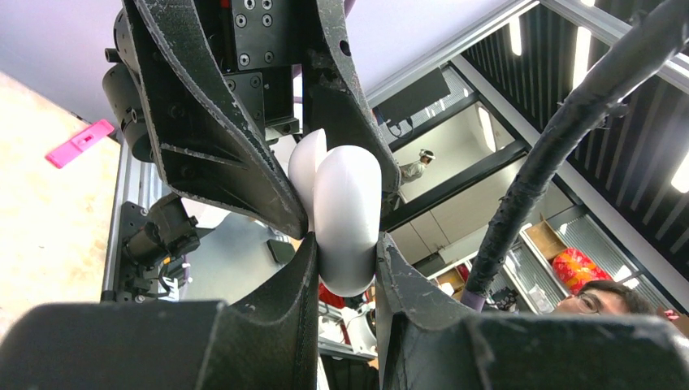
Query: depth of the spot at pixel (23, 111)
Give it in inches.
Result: 21.2 in
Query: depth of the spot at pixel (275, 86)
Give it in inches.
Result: 7.9 in
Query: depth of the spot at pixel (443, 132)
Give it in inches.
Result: 172.7 in
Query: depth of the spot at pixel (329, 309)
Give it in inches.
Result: 42.5 in
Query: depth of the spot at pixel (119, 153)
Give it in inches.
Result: 26.6 in
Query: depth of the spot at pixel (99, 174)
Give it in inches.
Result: 23.9 in
